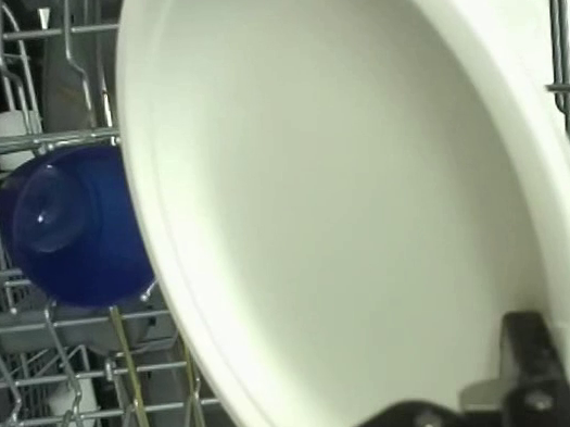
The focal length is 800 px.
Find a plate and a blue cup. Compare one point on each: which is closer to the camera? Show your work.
Plate: pixel (343, 147), depth ≈ 20.2 cm
Blue cup: pixel (78, 223), depth ≈ 36.6 cm
Comparison: 20.2 < 36.6
Closer to the camera: plate
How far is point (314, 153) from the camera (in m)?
0.210
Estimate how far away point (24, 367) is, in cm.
46.1
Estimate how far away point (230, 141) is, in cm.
22.8
